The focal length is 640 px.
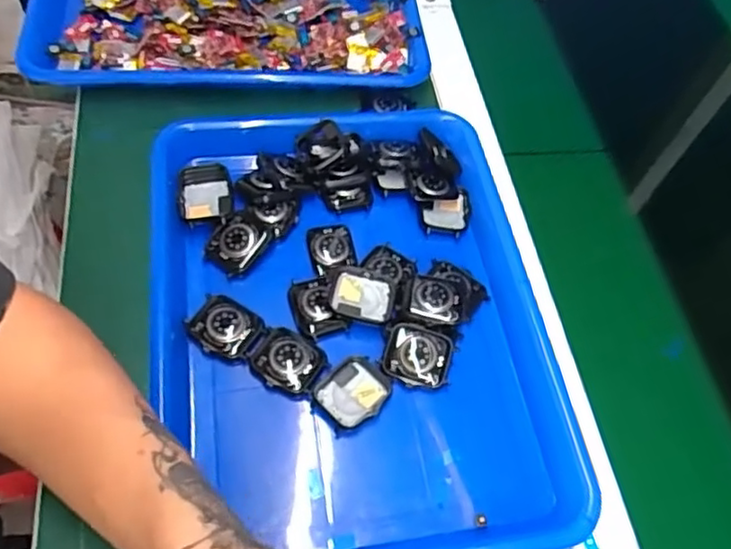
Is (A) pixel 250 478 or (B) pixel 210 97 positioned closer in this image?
(A) pixel 250 478

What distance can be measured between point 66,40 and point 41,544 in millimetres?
394

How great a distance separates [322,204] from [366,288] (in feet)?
0.271

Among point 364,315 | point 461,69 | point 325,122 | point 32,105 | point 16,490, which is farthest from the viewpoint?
point 32,105

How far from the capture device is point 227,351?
41.0cm

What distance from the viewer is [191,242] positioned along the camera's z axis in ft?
1.458

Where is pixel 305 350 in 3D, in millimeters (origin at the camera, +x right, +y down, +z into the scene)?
(-39, 49, 410)

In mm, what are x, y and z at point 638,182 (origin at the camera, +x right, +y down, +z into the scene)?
(396, -134, 929)

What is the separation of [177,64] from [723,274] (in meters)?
0.784

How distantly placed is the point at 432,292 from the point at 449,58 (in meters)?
0.332

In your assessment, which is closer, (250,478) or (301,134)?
(250,478)

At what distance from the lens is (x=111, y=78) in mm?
504

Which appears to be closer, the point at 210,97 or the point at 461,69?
the point at 210,97

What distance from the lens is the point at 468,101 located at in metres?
0.697

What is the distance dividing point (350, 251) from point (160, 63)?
0.753 ft

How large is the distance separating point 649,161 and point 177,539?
2.794ft

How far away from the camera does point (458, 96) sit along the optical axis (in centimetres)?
69.1

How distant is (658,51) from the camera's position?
0.783m

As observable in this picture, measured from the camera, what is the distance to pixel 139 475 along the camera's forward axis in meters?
0.273

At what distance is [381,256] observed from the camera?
17.75 inches

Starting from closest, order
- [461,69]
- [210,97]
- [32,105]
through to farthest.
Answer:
[210,97] → [461,69] → [32,105]

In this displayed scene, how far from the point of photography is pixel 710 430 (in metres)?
0.942

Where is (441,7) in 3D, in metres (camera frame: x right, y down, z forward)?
(0.074, -0.259, 0.623)
